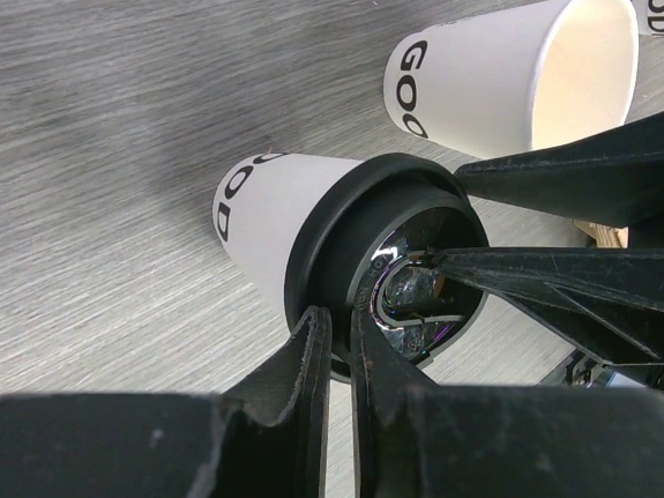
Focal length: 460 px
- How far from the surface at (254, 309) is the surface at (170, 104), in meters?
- 0.122 meters
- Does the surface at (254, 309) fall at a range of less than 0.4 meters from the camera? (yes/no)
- yes
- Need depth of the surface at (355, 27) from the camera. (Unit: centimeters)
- 25.0 centimeters
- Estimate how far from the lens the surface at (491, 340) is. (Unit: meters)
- 0.439 meters
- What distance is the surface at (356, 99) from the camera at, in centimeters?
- 26.5 centimeters
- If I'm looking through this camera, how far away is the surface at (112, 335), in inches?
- 9.0 inches
